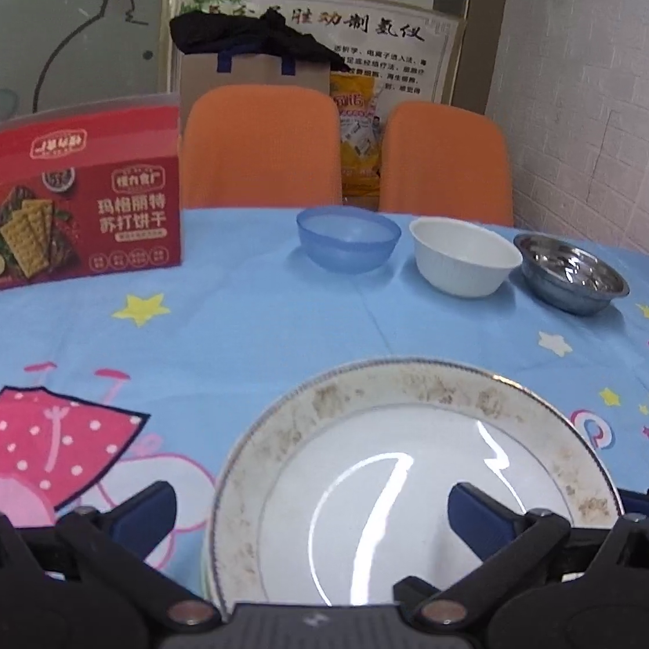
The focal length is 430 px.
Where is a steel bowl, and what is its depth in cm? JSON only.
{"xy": [582, 292], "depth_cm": 36.8}
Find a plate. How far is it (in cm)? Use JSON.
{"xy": [330, 504], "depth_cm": 17.2}
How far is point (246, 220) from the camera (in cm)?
48.3
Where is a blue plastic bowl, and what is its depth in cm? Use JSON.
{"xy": [346, 227], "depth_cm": 43.9}
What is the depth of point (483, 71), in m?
1.128
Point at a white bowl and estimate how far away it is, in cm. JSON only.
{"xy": [481, 268], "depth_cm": 35.0}
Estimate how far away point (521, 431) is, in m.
0.183
